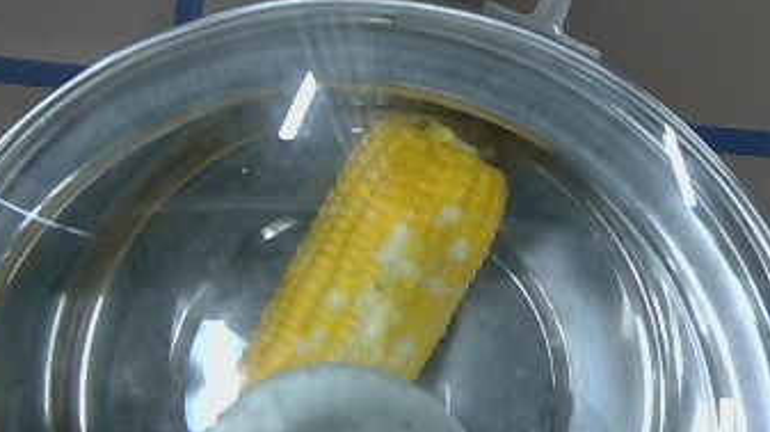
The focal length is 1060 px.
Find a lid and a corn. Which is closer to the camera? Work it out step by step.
Lid: at (631, 366), depth ≈ 36.0 cm
Corn: at (391, 252), depth ≈ 30.6 cm
Compare the depths: 30.6 < 36.0
Closer to the camera: corn
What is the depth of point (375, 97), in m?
0.296
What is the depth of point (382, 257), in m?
0.306
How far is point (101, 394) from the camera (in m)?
0.346
